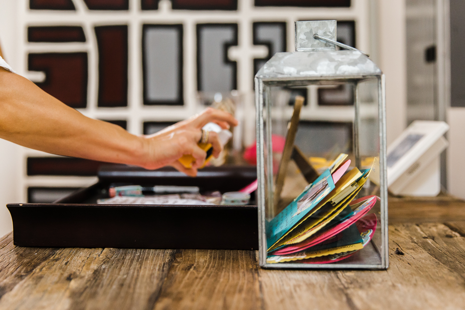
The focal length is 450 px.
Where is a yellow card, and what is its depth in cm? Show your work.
Pixel: (315, 254)
Endpoints: (266, 261), (362, 245)
Size in the image = sqrt((362 - 266)^2 + (261 - 245)^2) = 97 px
Physical size ≈ 11.3 cm
Depth = focal length * physical size / size in the image = 450 * 11.3 / 97 = 52.4 cm
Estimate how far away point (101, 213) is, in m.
0.57
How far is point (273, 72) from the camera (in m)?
0.50
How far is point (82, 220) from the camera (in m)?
0.58
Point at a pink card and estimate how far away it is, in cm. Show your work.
Pixel: (332, 230)
Endpoints: (273, 254), (376, 198)
Size in the image = sqrt((376 - 273)^2 + (254 - 198)^2) = 117 px
Physical size ≈ 13.4 cm
Depth = focal length * physical size / size in the image = 450 * 13.4 / 117 = 51.5 cm
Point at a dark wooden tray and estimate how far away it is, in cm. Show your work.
Pixel: (142, 219)
Endpoints: (14, 222), (255, 207)
Size in the image = sqrt((255 - 14)^2 + (222 - 207)^2) = 241 px
Physical size ≈ 31.6 cm
Depth = focal length * physical size / size in the image = 450 * 31.6 / 241 = 59.0 cm
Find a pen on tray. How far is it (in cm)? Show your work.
Pixel: (154, 189)
Endpoints: (108, 191), (198, 188)
Size in the image = sqrt((198 - 108)^2 + (191 - 188)^2) = 90 px
Physical size ≈ 15.9 cm
Depth = focal length * physical size / size in the image = 450 * 15.9 / 90 = 79.5 cm
